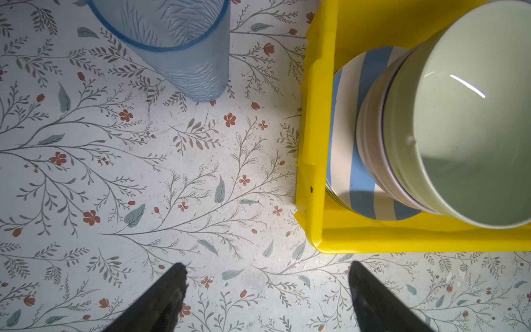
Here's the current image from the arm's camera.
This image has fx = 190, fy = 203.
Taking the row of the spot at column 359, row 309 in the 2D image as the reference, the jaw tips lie above it.
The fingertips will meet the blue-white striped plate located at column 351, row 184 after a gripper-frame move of 4.3 inches right, 1.4 inches down and 5.4 inches forward.
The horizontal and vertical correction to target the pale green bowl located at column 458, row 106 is 8.1 inches right and 2.1 inches up.
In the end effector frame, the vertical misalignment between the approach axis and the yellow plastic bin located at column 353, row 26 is 5.0 inches up.
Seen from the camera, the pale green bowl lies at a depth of 7.8 inches.
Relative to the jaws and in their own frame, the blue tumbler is 4.0 inches left, 4.8 inches up and 5.9 inches forward.
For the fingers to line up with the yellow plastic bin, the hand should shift 4.2 inches right.
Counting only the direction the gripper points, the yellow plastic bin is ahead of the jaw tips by 8.2 inches.
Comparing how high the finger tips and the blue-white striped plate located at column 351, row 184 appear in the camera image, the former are lower.
